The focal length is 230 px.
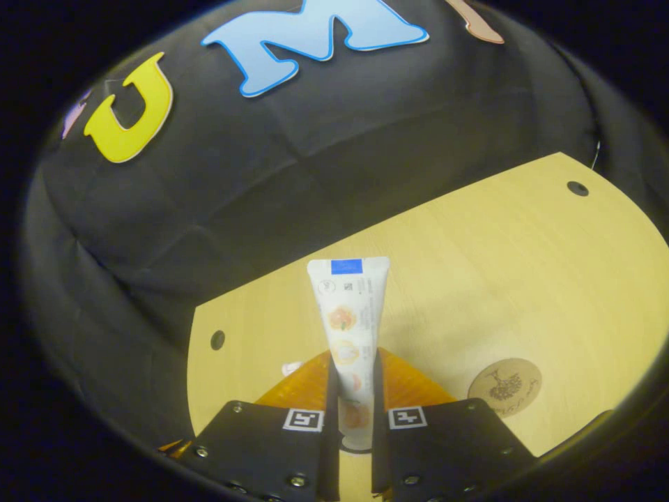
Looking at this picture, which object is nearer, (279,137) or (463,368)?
(463,368)

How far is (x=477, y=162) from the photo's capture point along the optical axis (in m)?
0.414

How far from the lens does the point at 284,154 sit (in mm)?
434

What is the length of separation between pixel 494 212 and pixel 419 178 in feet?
0.601

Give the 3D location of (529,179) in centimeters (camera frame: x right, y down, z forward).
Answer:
(42.5, -19.7, 35.0)

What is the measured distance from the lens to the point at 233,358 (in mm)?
361

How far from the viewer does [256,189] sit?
49.4 centimetres

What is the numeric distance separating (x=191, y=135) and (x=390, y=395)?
0.590m

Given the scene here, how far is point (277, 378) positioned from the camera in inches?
11.71

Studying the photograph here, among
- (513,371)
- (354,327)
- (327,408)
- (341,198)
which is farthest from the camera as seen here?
(341,198)

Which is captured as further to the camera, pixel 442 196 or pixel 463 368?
pixel 442 196

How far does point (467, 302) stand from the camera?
266mm

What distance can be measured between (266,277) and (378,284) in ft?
1.400

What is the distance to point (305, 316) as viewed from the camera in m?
0.368

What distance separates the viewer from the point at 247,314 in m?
0.436

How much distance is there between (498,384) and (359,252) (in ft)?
1.104

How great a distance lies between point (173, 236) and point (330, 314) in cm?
68.4

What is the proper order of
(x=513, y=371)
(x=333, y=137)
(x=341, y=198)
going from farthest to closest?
(x=341, y=198) → (x=333, y=137) → (x=513, y=371)

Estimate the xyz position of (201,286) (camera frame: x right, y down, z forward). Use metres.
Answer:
(-0.501, 0.139, 0.752)

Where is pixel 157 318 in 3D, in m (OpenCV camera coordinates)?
(-0.839, 0.323, 0.786)

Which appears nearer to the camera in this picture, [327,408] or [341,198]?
[327,408]

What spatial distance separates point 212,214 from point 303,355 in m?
0.458

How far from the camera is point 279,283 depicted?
1.506 feet
